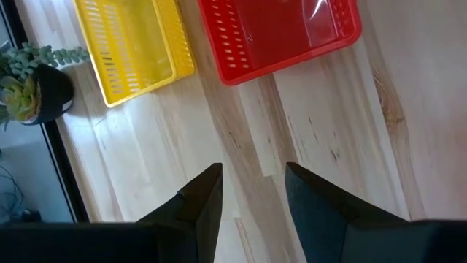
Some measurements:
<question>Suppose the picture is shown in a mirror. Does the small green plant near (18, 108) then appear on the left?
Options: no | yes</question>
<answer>no</answer>
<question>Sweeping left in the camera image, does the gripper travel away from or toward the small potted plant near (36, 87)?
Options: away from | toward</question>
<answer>toward</answer>
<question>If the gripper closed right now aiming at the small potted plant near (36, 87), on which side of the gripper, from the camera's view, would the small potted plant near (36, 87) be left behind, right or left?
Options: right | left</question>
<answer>left</answer>
